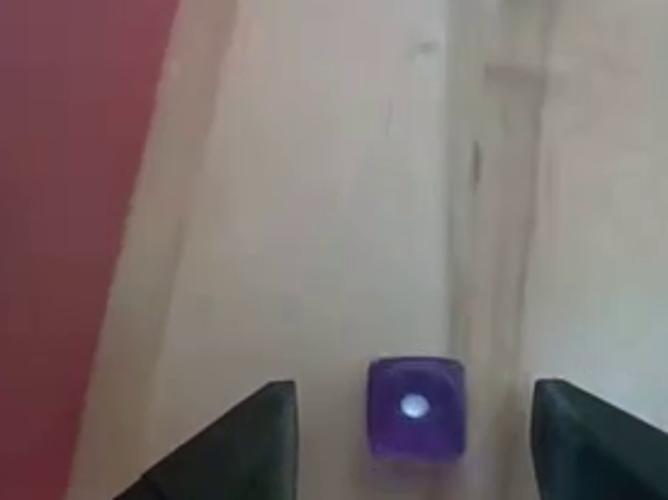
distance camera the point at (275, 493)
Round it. That's 9 centimeters.
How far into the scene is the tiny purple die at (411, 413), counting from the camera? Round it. 10 centimeters from the camera.
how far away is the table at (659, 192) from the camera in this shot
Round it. I'd say 12 centimeters.
